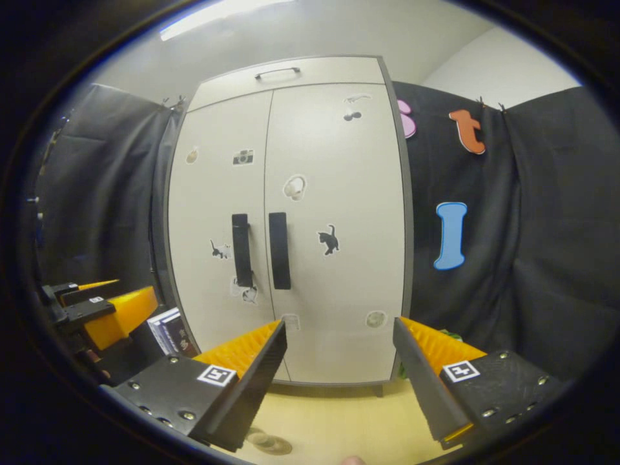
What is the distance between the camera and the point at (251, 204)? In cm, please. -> About 37.3 centimeters.
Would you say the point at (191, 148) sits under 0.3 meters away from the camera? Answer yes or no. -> No
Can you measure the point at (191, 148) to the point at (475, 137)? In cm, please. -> I'd say 103.8 centimeters.
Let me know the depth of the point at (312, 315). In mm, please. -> I'd say 370 millimeters.
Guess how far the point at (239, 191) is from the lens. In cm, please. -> It's 37.5 centimeters away.
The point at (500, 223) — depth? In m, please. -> 0.595 meters, roughly.
